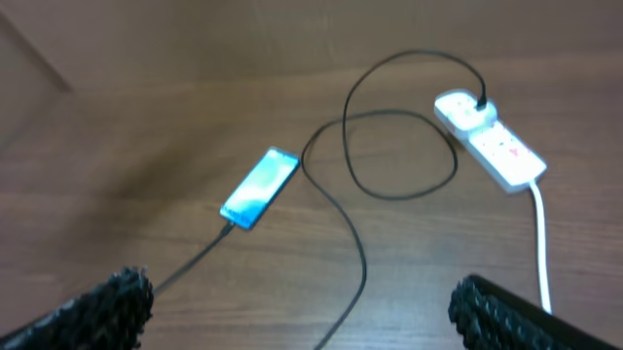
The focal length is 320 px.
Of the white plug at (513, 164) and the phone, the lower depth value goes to the white plug.
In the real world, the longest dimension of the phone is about 16.0 centimetres.
